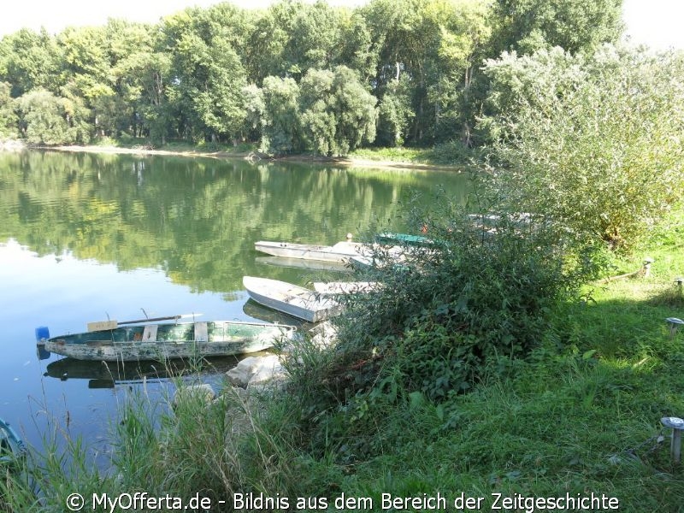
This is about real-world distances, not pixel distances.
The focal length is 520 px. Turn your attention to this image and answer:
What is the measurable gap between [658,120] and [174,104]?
57835 millimetres

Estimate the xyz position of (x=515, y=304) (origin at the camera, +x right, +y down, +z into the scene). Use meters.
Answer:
(1.78, 0.50, 5.30)

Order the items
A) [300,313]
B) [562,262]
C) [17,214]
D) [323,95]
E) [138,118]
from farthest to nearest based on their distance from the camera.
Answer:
[138,118]
[323,95]
[17,214]
[300,313]
[562,262]

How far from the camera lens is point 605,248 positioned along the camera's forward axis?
943 centimetres

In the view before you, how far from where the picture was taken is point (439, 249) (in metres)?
5.87

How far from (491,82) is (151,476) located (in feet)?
140

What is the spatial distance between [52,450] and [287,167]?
1798 inches

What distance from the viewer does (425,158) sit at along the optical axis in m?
48.7

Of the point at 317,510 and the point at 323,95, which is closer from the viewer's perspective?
the point at 317,510

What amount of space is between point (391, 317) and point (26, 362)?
846cm

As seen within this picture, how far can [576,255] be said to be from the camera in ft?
22.4

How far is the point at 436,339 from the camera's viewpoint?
5000mm

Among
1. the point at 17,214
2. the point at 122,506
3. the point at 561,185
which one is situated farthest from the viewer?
the point at 17,214

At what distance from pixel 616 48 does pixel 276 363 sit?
25.5 metres

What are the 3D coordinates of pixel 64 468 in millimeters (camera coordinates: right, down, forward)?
(-2433, 1856, 4531)

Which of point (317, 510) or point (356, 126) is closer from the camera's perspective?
point (317, 510)

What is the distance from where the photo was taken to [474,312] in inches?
206

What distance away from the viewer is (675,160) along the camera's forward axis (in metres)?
9.29

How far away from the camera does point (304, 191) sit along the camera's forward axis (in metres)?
34.1

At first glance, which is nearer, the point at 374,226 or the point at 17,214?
the point at 374,226

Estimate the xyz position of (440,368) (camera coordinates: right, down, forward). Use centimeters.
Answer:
(97, 111, 509)

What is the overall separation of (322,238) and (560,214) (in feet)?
46.7

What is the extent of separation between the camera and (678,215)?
10781 millimetres
